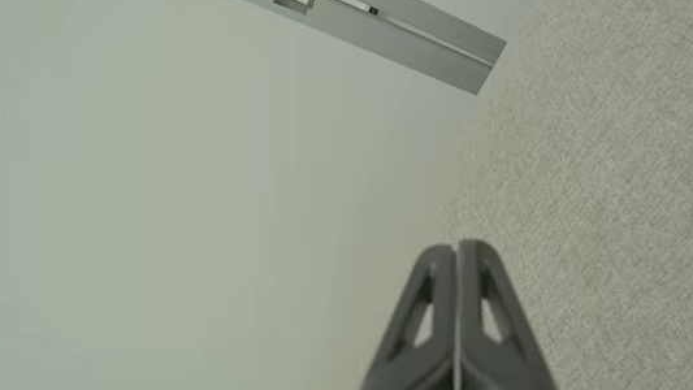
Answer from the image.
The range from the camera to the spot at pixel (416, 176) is 82.3 centimeters.
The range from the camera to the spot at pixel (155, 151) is 81.7 centimeters.
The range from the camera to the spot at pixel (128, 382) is 106.9 centimeters.
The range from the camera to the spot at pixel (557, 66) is 31.8 centimeters.
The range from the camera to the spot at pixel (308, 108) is 77.8 centimeters.
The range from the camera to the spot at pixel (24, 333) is 100.4 centimeters.
